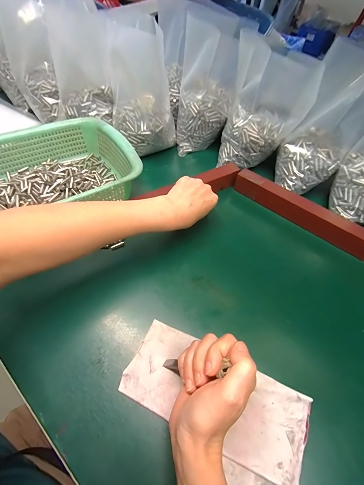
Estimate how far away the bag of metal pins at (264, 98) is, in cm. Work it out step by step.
Opposite edges: (244, 30), (218, 166)
Physical size ≈ 25.6 cm
Apparent size = √((244 - 218)² + (166 - 30)²) = 138 px
Focal length ≈ 240 px
Distance = focal length · physical size / apparent size = 240 · 25.6 / 138 = 44.5 cm
